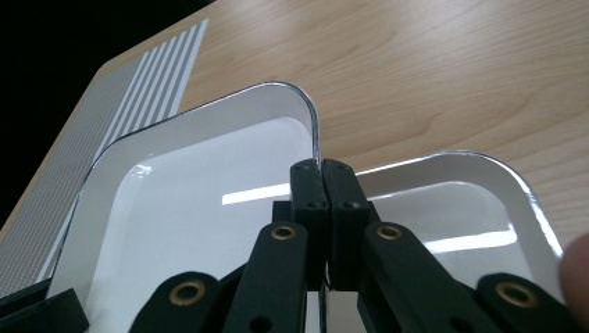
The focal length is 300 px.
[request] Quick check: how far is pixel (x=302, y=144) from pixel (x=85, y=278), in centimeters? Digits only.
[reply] 13.9
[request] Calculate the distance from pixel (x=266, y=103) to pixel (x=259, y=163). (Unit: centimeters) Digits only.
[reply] 3.3
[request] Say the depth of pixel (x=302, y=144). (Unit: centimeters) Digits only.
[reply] 15.2
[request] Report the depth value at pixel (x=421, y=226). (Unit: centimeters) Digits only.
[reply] 16.0
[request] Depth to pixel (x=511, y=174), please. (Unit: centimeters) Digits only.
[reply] 14.5
